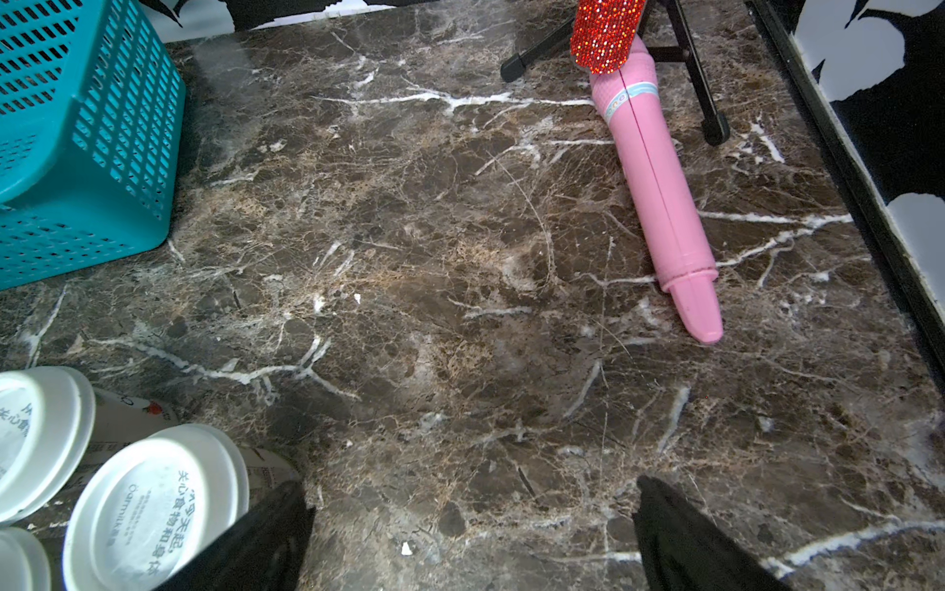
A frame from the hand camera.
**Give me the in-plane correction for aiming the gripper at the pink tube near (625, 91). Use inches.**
4.5 inches right and 4.3 inches up should do it.

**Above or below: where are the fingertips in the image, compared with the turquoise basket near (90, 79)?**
The fingertips appear below the turquoise basket near (90, 79) in the image.

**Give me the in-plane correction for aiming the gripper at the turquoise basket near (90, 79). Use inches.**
10.1 inches left and 4.5 inches up should do it.

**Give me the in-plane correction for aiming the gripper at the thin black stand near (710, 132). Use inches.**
7.4 inches right and 3.3 inches up should do it.

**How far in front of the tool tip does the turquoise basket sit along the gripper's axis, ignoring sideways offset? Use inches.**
Estimated 7.8 inches.

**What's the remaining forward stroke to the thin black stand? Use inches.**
Around 9.0 inches forward.

